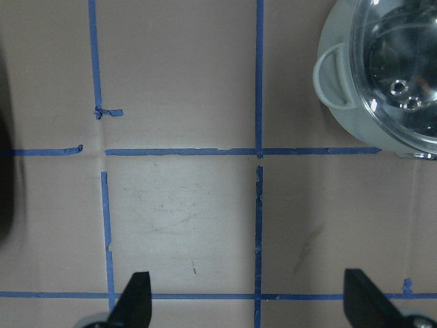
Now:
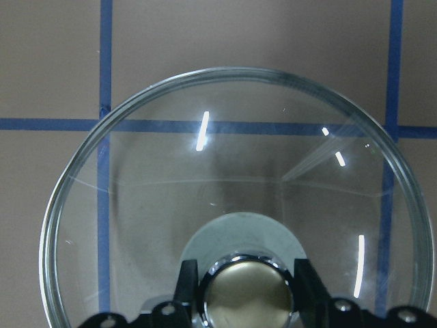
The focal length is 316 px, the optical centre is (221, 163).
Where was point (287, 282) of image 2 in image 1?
on the gripper
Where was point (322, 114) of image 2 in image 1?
out of view
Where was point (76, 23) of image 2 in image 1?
out of view
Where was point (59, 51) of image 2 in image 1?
out of view
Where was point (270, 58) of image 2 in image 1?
out of view
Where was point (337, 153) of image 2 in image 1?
out of view
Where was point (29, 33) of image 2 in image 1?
out of view
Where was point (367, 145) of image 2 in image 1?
out of view
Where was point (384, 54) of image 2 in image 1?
out of view
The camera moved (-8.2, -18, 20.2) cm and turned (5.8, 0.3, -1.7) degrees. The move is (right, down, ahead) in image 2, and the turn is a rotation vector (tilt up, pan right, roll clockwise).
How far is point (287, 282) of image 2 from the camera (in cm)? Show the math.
Match in image 1: it moves with the camera, so can't triangulate
Depth by eye ≈ 14.7 cm
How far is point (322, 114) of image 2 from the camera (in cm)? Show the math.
Match in image 1: out of view, so can't triangulate
Depth by eye ≈ 25.4 cm
